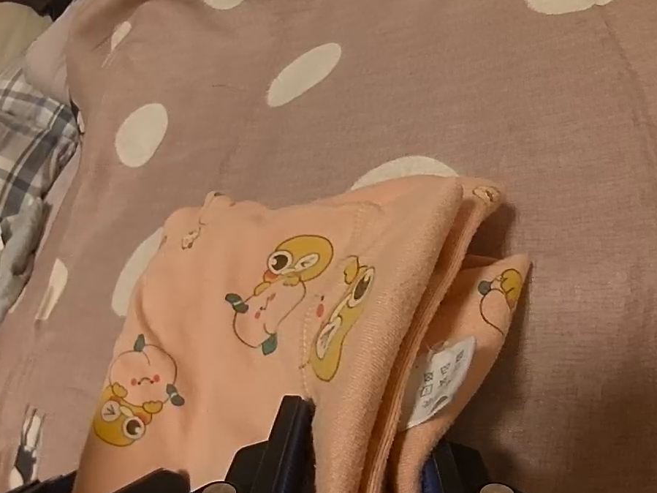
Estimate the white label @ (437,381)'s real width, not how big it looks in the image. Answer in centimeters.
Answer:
1.1 centimeters
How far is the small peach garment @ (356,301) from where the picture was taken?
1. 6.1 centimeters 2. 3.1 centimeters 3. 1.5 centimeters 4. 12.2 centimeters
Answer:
4
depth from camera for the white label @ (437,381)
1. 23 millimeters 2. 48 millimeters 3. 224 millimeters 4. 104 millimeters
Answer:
4
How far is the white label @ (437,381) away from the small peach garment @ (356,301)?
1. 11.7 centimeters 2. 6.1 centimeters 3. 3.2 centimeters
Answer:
3
